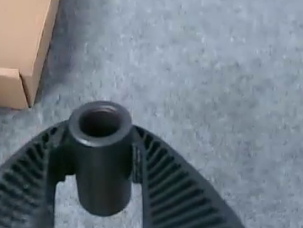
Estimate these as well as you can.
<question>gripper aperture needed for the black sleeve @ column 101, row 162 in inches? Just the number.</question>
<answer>0.7</answer>
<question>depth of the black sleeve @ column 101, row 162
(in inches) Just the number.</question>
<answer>4.7</answer>
